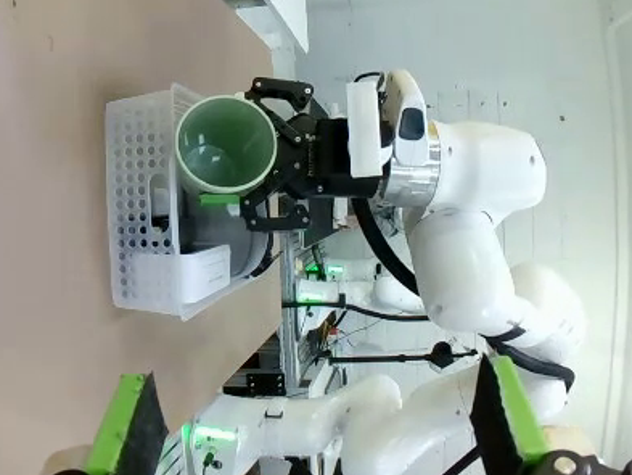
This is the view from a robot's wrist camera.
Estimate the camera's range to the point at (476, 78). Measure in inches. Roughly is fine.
Looks like 154 inches.
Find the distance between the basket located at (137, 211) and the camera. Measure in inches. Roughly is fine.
Maybe 20 inches.
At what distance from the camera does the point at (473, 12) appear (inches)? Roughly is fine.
Its depth is about 154 inches.
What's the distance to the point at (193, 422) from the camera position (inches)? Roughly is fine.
About 42 inches from the camera.
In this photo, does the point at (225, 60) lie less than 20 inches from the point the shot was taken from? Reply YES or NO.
NO
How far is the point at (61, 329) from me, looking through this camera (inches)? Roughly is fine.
Looks like 17 inches.
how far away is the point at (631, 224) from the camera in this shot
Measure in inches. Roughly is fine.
138 inches or so.
